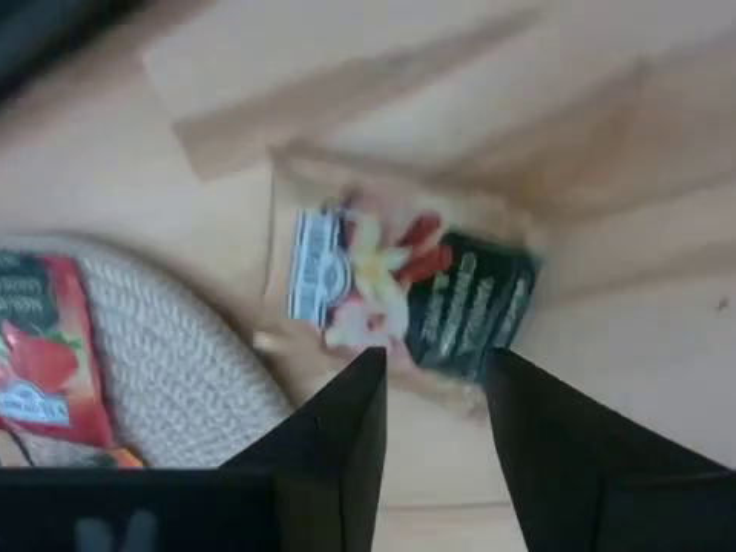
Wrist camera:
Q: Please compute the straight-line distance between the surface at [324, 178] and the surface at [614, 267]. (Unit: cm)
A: 8.0 cm
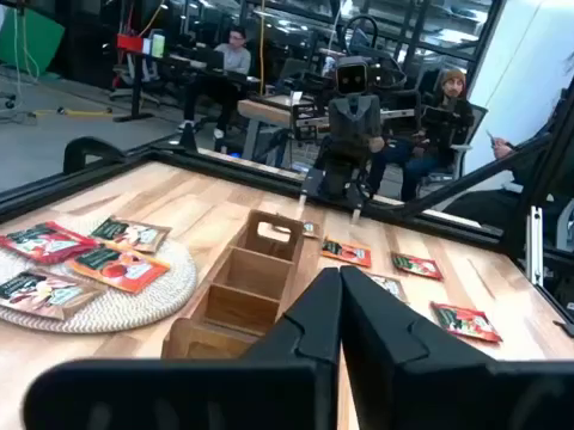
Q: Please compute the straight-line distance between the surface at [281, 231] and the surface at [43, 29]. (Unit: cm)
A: 396.3 cm
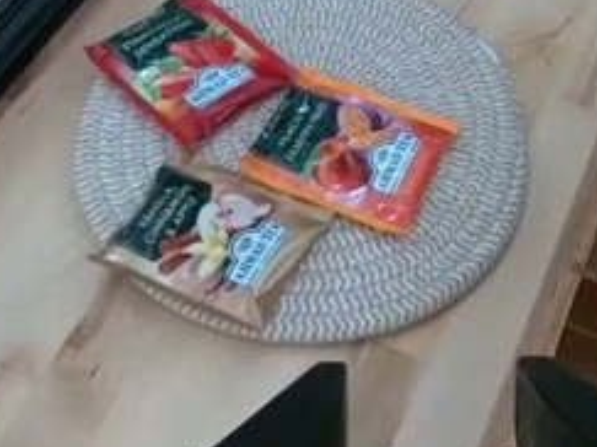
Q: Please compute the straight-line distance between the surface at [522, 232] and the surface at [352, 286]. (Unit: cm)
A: 8.0 cm
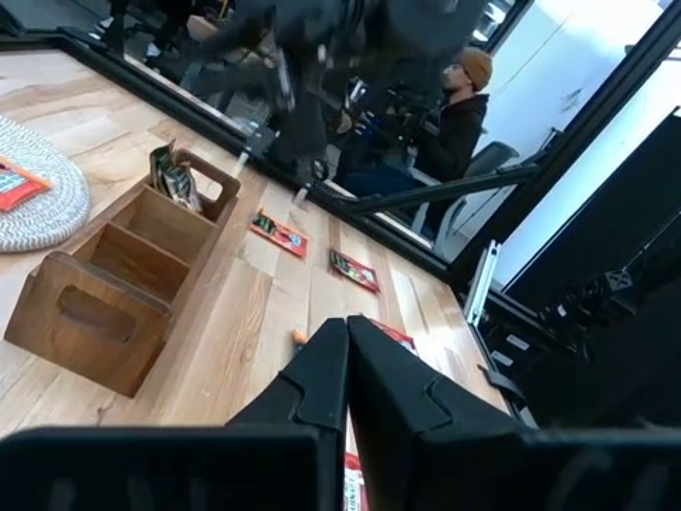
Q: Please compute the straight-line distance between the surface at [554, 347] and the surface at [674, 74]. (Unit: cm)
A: 300.8 cm
